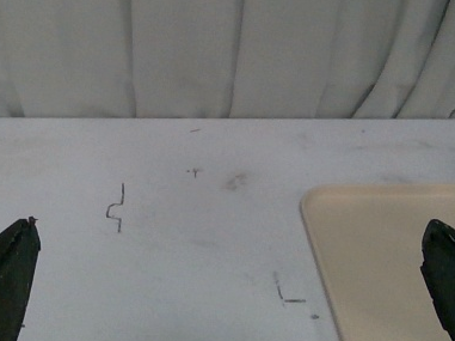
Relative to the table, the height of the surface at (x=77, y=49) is 0.108 m.
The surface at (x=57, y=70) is 0.080 m above the table.
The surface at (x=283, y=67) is 0.083 m above the table.
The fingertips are 0.253 m off the table.
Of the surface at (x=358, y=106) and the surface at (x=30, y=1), the surface at (x=30, y=1) is higher.
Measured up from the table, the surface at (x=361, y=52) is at 0.098 m.
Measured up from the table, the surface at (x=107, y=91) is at 0.047 m.
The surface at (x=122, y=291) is 0.000 m above the table.
